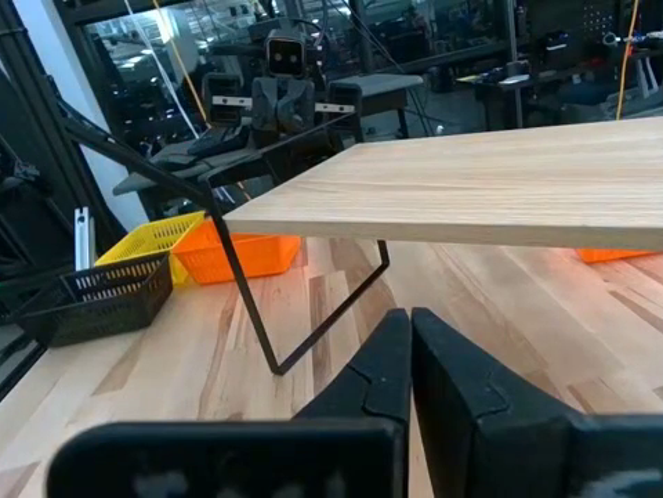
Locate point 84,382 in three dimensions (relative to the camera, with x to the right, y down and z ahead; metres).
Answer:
(-0.248, 0.135, 0.473)

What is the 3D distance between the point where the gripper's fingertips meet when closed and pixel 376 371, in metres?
0.039

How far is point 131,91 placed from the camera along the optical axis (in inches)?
136.97

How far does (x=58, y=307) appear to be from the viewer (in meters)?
0.547

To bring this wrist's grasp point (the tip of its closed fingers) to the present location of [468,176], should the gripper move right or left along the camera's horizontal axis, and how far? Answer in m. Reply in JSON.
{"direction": "right", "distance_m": 0.073}

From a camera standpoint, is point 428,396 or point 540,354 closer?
point 428,396

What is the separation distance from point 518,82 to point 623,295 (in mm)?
2527

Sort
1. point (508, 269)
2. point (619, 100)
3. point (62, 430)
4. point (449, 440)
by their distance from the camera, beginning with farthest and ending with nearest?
point (619, 100) > point (508, 269) > point (62, 430) > point (449, 440)

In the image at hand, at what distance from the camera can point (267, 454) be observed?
0.115 ft

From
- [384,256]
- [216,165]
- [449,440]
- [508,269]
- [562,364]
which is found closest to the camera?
[449,440]

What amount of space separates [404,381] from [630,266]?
0.437m

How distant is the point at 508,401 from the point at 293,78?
1.853 feet

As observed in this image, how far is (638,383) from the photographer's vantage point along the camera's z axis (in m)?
0.279

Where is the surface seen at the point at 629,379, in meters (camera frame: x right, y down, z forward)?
(0.202, 0.089, 0.285)

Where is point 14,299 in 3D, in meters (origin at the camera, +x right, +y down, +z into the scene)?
(-0.563, 0.090, 0.844)

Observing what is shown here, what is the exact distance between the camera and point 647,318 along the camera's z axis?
33.4cm

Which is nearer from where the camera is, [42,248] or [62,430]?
[62,430]

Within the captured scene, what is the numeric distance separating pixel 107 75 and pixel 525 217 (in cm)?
386.5

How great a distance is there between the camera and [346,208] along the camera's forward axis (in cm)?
29.7

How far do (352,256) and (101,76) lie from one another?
3.520 meters

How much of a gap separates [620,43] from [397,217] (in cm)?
277.3

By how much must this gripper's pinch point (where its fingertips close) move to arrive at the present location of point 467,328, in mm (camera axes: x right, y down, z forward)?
(100, 51, 276)

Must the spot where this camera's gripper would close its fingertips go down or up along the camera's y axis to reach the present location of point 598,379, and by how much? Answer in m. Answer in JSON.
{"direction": "down", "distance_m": 0.072}

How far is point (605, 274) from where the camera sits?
1.326 ft

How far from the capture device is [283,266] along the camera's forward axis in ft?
1.936

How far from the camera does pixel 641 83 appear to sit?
266.8 cm

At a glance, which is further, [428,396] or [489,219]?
[489,219]
